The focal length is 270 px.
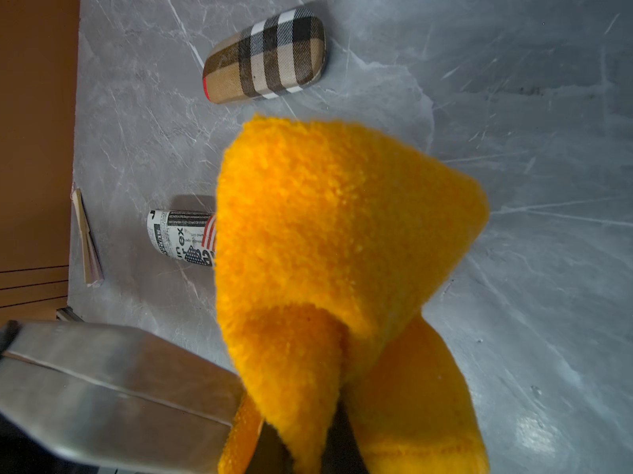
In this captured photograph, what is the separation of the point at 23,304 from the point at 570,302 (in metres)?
0.94

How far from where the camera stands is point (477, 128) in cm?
19.8

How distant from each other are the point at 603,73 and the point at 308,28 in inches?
8.18

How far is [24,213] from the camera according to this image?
55.8 cm

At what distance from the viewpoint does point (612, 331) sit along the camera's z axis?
0.551 feet

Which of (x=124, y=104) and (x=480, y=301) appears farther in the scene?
(x=124, y=104)

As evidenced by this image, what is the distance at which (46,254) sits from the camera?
1.971ft

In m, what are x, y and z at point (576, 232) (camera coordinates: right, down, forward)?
(0.165, -0.003, 0.174)

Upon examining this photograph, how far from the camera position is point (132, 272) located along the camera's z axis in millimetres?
455

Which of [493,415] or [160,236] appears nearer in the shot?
[493,415]

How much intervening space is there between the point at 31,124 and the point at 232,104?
0.55 m

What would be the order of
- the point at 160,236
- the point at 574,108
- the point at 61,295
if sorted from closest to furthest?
1. the point at 574,108
2. the point at 160,236
3. the point at 61,295

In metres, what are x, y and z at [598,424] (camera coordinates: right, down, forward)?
(0.175, 0.108, 0.172)

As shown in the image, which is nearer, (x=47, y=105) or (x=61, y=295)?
(x=47, y=105)

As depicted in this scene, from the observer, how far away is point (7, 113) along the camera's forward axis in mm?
512

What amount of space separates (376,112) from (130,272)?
0.47 m

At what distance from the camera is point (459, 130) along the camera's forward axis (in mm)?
204

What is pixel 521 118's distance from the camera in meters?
0.19

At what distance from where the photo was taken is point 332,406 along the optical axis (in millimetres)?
65

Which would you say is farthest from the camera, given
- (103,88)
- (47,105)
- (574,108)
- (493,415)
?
(47,105)

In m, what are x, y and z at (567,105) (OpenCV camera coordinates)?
(0.162, -0.079, 0.174)

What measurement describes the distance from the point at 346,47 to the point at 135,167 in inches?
15.61

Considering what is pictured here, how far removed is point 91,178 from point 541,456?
2.466 ft
